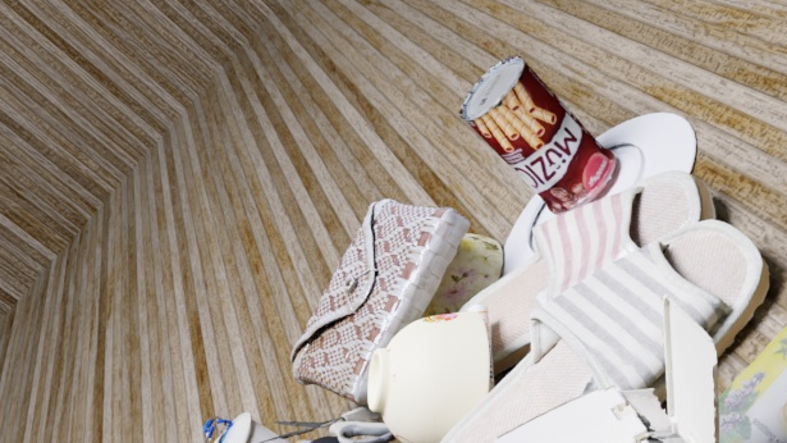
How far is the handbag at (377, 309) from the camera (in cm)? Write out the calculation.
Edges: (426, 207), (327, 389)
True span parallel to the image plane ≈ 17.8 cm
Span in pixels = sqrt((426 - 327)^2 + (389 - 207)^2) = 207 px
Focal length ≈ 1170 px
Distance = focal length * true span / span in pixels = 1170 * 17.8 / 207 = 100.6 cm
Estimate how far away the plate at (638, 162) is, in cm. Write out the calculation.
Edges: (503, 242), (695, 136)
True span parallel to the image plane ≈ 18.6 cm
Span in pixels = sqrt((695 - 503)^2 + (242 - 136)^2) = 219 px
Distance = focal length * true span / span in pixels = 1170 * 18.6 / 219 = 99.4 cm
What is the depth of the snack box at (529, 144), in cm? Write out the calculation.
Edges: (481, 76), (597, 199)
True span parallel to the image plane ≈ 14.0 cm
Span in pixels = sqrt((597 - 481)^2 + (199 - 76)^2) = 169 px
Distance = focal length * true span / span in pixels = 1170 * 14.0 / 169 = 96.9 cm
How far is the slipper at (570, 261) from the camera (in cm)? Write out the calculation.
Edges: (490, 347), (706, 188)
True span parallel to the image plane ≈ 20.7 cm
Span in pixels = sqrt((706 - 490)^2 + (347 - 188)^2) = 268 px
Distance = focal length * true span / span in pixels = 1170 * 20.7 / 268 = 90.4 cm
